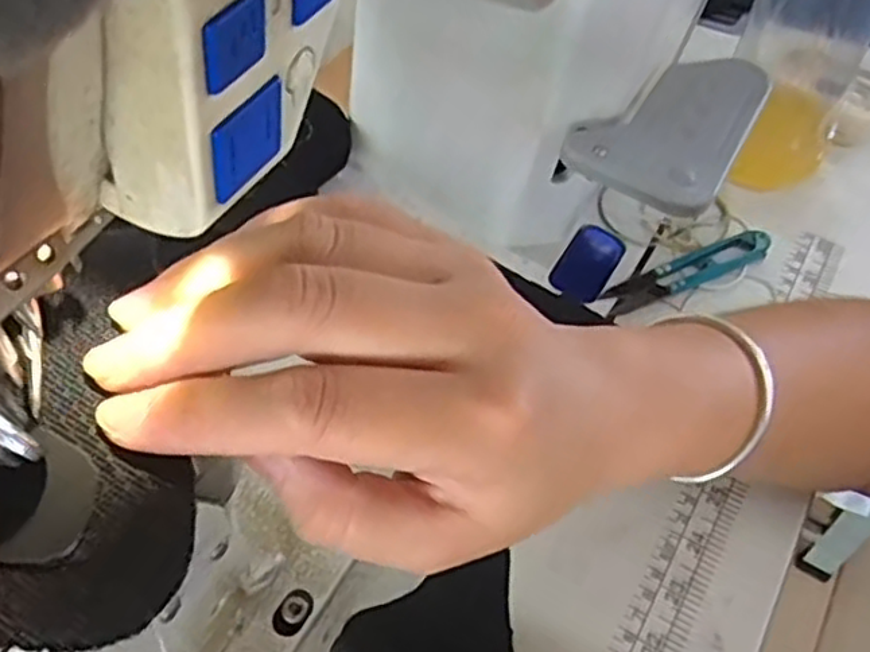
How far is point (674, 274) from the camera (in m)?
0.447
